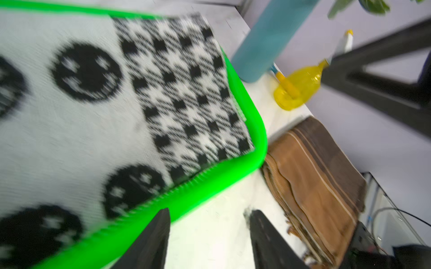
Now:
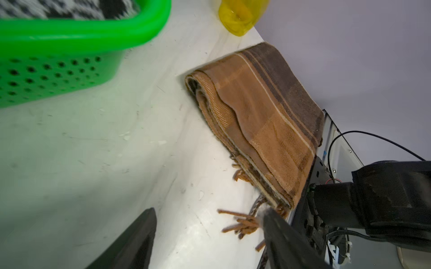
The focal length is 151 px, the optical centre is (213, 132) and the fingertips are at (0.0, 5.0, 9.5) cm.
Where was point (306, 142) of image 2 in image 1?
[347, 211]
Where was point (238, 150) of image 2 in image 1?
[291, 211]
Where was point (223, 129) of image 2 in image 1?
[280, 194]
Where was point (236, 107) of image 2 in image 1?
[290, 179]
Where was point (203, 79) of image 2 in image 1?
[269, 159]
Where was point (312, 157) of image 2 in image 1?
[353, 225]
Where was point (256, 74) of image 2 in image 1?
[305, 150]
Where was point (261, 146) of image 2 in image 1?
[308, 211]
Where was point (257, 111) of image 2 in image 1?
[306, 181]
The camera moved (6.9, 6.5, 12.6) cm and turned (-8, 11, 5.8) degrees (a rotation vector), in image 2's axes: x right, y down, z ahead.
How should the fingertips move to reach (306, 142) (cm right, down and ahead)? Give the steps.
Match in image 1: (347, 211)
Lens distortion: small, but non-square pixels can throw off triangulation
Depth by eye: about 26.4 cm
Right of the camera = (x - centre x) * depth / focal length = (306 - 213) * 26.4 / 151 = 16.3 cm
Down from the camera = (y - centre y) * depth / focal length = (142 - 132) * 26.4 / 151 = 1.7 cm
Offset = (right, down, depth) - fingertips = (16.3, 1.7, 26.4) - (0.0, 5.0, 9.5) = (16.3, -3.3, 16.9) cm
Between the fingers? no
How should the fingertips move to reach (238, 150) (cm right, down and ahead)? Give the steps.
Match in image 1: (291, 211)
Lens distortion: small, but non-square pixels can throw off triangulation
Depth by eye: about 20.7 cm
Right of the camera: about 3.5 cm
Down from the camera: about 2.3 cm
Offset = (right, down, depth) - fingertips = (3.5, 2.3, 20.7) - (0.0, 5.0, 9.5) = (3.5, -2.7, 11.2) cm
Between the fingers? no
